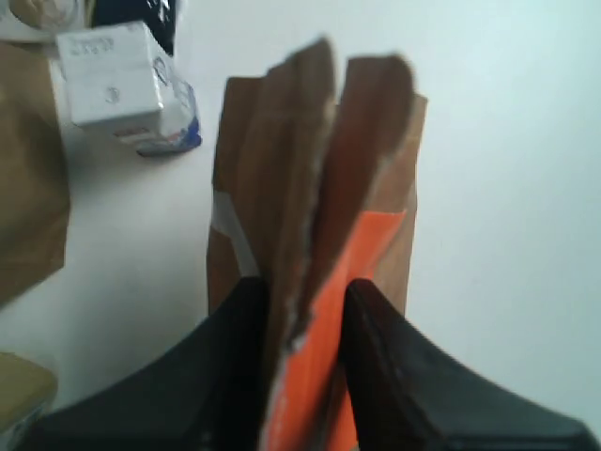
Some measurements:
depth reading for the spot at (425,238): 13.0 inches
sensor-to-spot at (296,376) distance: 3.8 inches
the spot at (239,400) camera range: 3.3 inches
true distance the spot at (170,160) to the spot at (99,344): 5.3 inches
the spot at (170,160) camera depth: 12.7 inches
